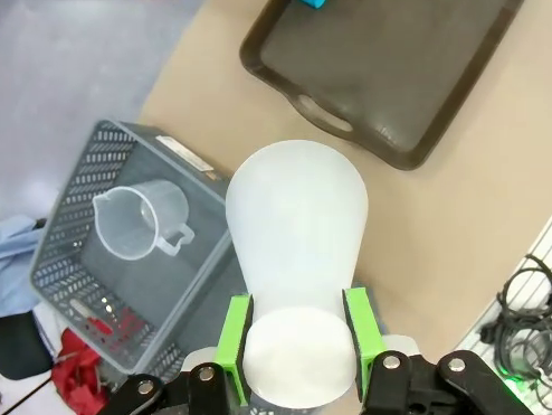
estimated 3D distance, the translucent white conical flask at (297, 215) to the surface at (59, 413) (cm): 260.2
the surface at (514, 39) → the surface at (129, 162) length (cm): 60.3
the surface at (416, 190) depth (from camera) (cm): 53.6
